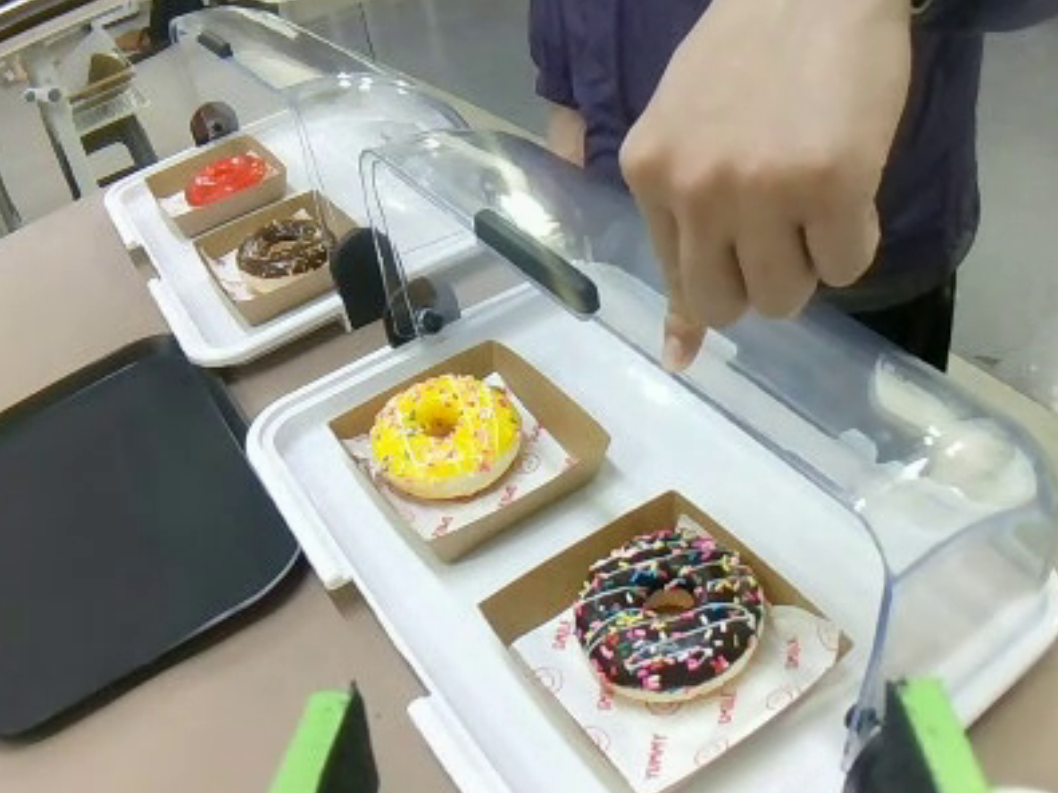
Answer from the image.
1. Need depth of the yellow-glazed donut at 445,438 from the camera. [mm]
Roughly 575 mm.
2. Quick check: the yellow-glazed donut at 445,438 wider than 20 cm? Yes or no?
No
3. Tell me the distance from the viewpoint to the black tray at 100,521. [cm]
It's roughly 62.6 cm from the lens.
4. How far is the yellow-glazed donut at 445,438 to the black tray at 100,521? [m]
Roughly 0.266 m.
